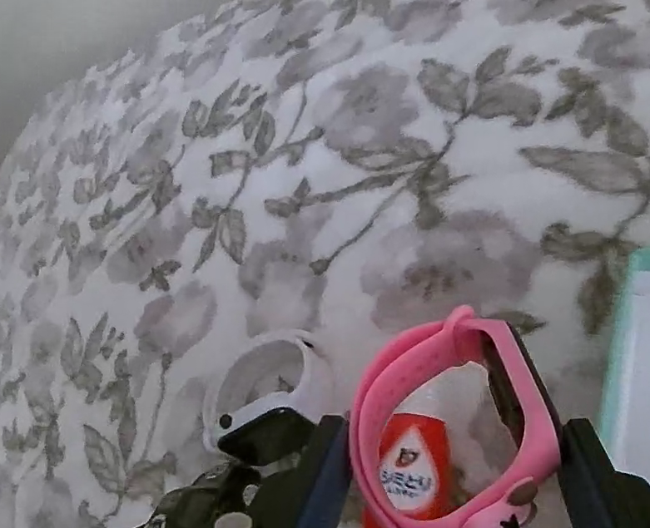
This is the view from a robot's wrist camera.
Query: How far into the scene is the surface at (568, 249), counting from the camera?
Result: Somewhere near 0.182 m.
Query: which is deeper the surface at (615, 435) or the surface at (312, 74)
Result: the surface at (312, 74)
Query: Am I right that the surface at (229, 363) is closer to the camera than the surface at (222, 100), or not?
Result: Yes
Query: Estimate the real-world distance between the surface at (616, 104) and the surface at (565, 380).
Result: The distance is about 0.132 m.
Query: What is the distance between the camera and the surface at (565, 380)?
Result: 0.161 m or so.
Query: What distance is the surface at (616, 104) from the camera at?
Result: The surface at (616, 104) sits about 0.199 m away.
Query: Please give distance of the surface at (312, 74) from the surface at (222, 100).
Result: My estimate is 0.084 m.
